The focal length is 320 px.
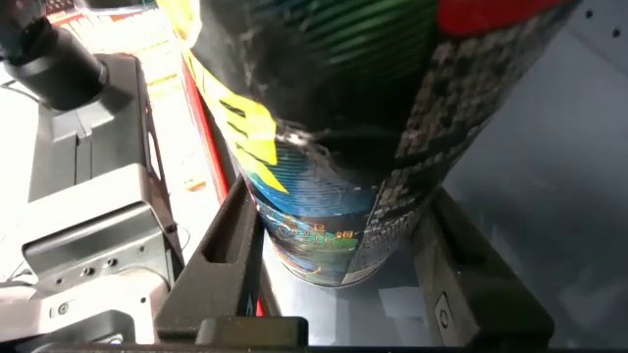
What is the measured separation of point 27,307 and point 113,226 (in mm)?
101

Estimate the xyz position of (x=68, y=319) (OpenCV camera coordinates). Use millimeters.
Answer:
(-234, 138, 305)

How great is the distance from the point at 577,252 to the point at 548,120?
0.095m

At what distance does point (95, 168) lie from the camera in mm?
371

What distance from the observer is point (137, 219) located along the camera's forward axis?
34.9 centimetres

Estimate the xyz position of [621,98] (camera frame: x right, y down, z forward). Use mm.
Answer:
(219, -55, 226)

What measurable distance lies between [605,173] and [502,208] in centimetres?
7.2

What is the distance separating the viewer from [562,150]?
0.218 meters

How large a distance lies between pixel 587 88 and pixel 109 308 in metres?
0.448

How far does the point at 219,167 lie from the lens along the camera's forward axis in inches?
9.32

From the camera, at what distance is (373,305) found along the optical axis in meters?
0.187

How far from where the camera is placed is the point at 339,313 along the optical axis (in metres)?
0.188

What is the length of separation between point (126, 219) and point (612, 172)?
16.74 inches

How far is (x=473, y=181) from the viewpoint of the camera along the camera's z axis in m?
0.218

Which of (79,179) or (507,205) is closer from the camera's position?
(507,205)

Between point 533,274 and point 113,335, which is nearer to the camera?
point 533,274

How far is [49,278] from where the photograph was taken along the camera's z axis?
1.116 ft

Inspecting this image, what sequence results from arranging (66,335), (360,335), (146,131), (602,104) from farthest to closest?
(146,131) > (66,335) > (602,104) > (360,335)

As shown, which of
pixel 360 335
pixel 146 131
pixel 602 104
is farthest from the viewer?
pixel 146 131

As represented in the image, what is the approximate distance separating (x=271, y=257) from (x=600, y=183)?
0.218 meters

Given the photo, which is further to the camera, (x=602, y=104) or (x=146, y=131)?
(x=146, y=131)

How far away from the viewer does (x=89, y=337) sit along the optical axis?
0.307 metres

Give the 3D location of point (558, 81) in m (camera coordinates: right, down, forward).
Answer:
(0.185, -0.071, 0.239)
